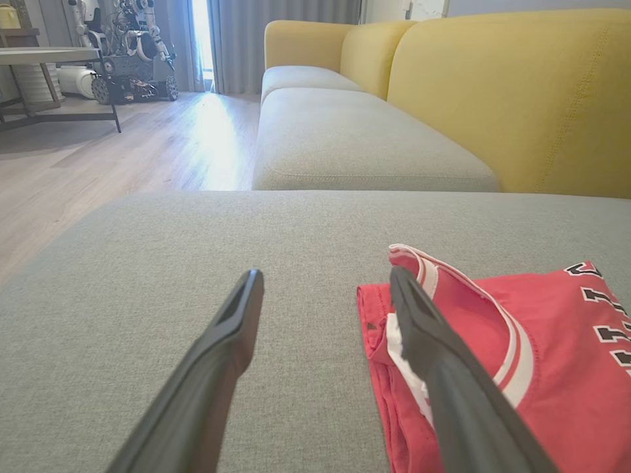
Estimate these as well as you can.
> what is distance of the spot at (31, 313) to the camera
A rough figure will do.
Roughly 11 in from the viewpoint.
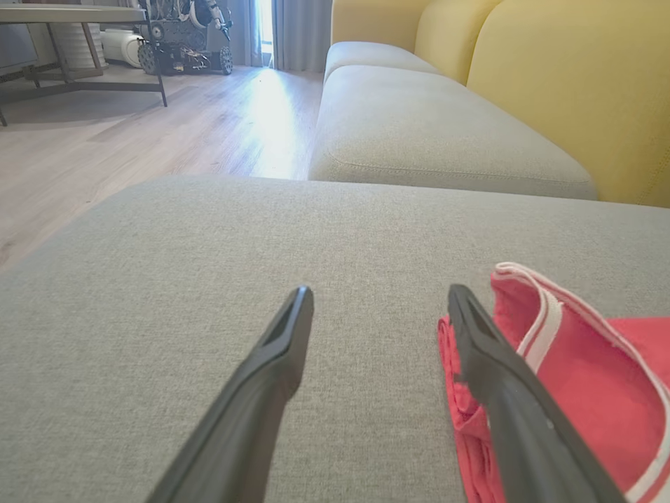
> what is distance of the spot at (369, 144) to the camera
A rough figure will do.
Roughly 25 in from the viewpoint.
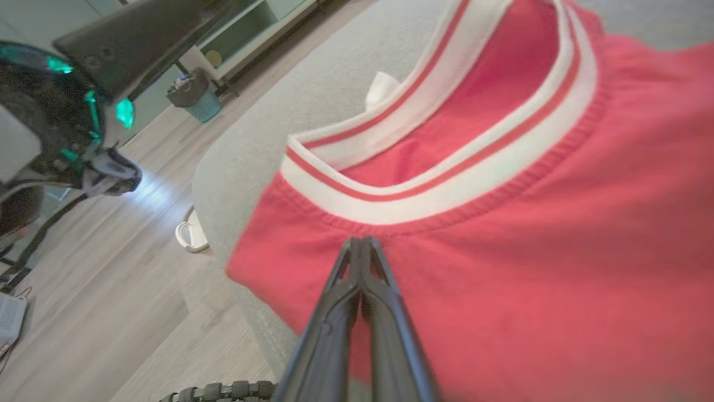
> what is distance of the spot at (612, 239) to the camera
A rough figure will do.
Roughly 3 in from the viewpoint.
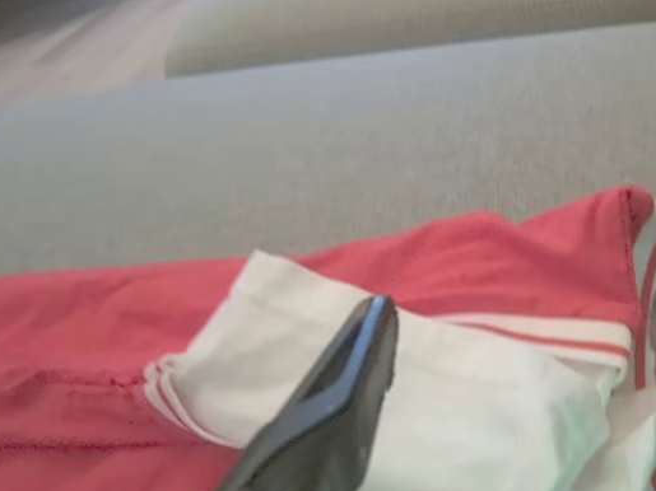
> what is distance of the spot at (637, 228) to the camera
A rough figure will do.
Roughly 7 in from the viewpoint.
